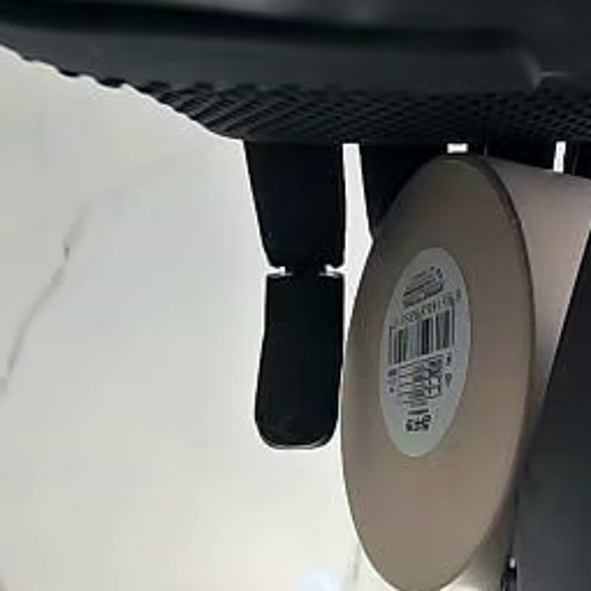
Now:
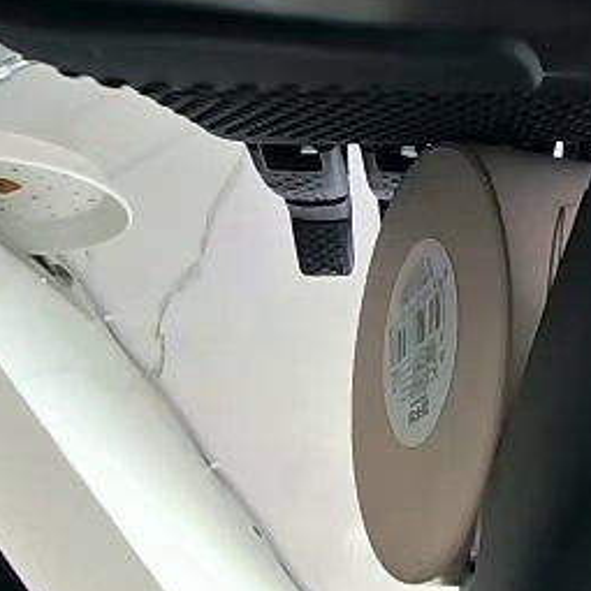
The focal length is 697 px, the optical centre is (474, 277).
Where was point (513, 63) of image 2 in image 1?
on the gripper
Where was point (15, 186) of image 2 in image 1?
out of view
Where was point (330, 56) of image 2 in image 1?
on the gripper
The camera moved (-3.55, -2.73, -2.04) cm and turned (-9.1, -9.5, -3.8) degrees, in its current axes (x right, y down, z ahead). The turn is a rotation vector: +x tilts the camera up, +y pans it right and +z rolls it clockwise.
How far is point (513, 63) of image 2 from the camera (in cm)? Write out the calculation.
In image 1: it moves with the camera, so can't triangulate
Depth by eye ≈ 6.1 cm
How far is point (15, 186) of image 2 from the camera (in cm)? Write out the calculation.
In image 1: out of view, so can't triangulate
Depth by eye ≈ 51.2 cm
